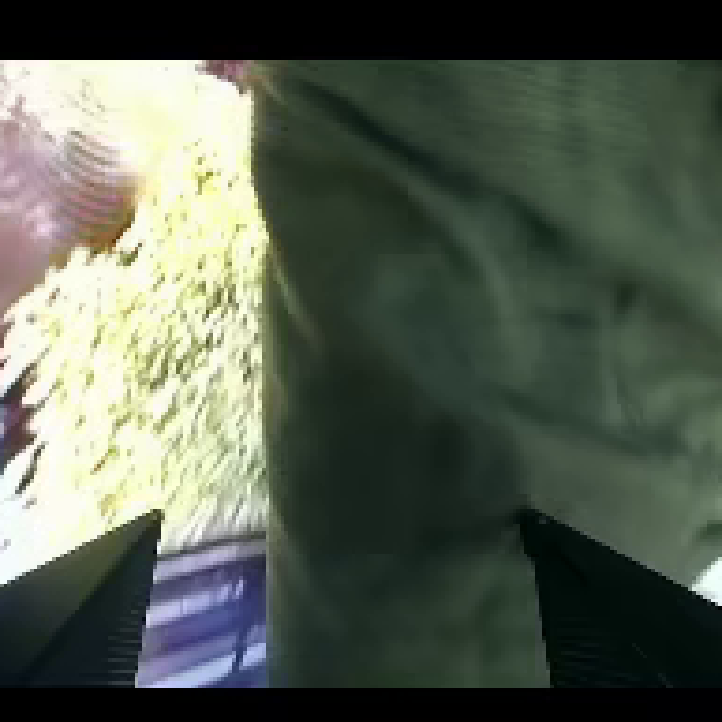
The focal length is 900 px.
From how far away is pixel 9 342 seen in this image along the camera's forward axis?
0.152 metres

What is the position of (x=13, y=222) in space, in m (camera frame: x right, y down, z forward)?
(-0.058, -0.023, 0.149)

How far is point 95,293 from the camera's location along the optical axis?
16.2cm

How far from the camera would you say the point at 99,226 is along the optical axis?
16.0 cm

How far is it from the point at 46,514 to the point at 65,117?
71 mm

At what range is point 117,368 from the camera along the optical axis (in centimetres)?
16.7

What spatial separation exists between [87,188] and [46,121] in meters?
0.013

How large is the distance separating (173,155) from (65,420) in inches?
2.11

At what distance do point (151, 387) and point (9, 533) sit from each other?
0.038m

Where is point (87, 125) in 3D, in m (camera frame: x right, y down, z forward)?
(-0.047, -0.041, 0.156)

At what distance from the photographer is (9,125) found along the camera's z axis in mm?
146

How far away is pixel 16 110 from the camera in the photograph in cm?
14.7

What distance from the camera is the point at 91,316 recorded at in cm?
16.2

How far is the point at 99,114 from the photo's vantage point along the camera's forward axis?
6.19 inches

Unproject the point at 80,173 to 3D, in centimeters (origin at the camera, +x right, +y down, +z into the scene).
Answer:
(-4.9, -3.3, 15.6)

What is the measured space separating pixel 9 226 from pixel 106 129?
0.025m

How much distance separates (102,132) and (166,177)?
0.015 m

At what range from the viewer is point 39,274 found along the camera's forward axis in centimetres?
15.4
